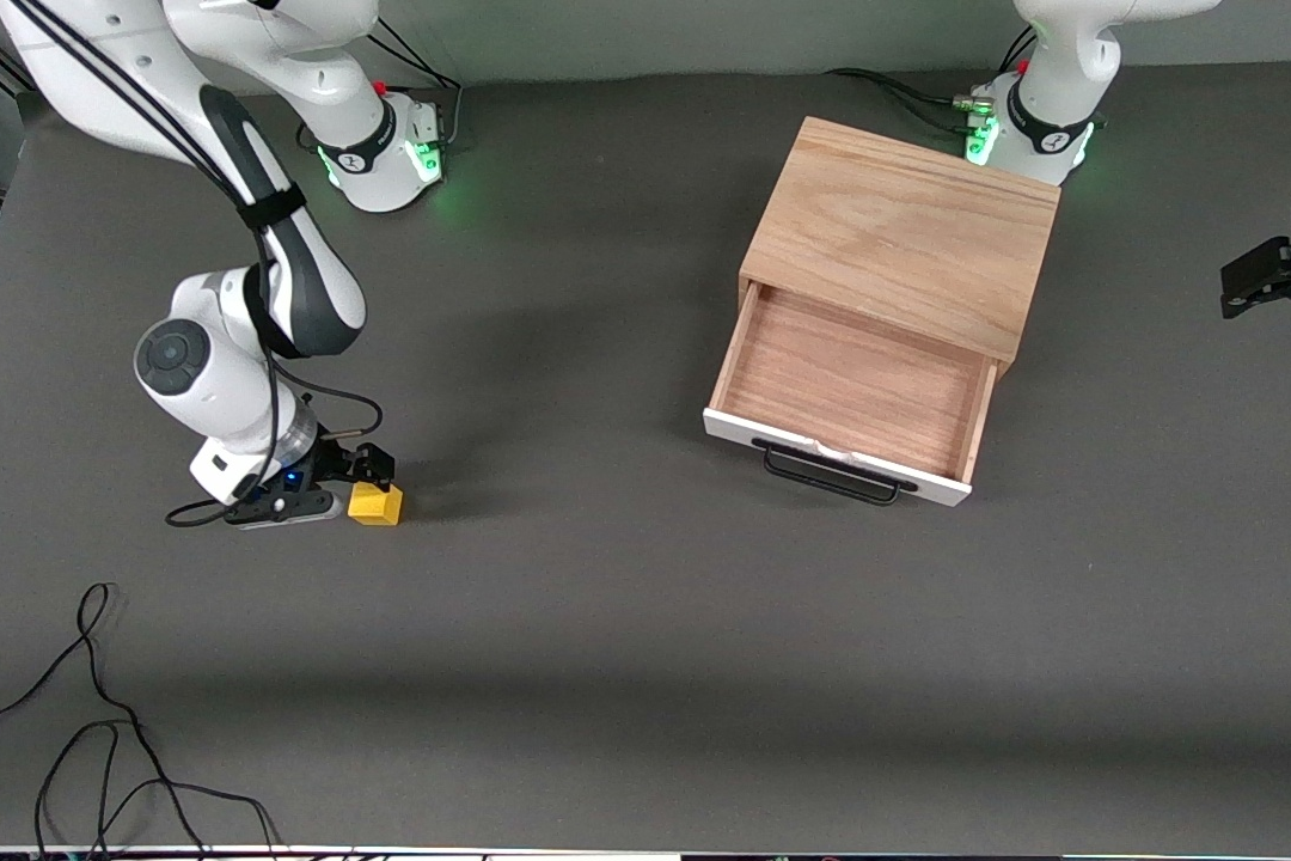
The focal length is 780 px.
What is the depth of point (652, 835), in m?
0.933
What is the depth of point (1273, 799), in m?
0.915
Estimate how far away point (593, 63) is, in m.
1.328
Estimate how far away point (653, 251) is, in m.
1.212
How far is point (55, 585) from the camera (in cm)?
107.4
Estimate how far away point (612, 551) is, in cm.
105.9
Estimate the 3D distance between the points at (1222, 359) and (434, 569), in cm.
114.6
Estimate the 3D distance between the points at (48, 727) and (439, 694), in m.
0.506
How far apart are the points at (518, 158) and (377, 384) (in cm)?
44.3
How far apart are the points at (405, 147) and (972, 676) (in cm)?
111.1
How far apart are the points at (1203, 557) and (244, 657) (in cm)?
126.0
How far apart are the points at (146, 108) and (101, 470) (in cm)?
71.5
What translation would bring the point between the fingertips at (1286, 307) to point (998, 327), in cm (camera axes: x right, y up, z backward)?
-11.9, 2.2, -28.4
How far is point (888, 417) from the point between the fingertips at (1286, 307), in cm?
42.5
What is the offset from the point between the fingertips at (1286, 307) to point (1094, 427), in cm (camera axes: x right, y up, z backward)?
8.3, -9.5, -45.5
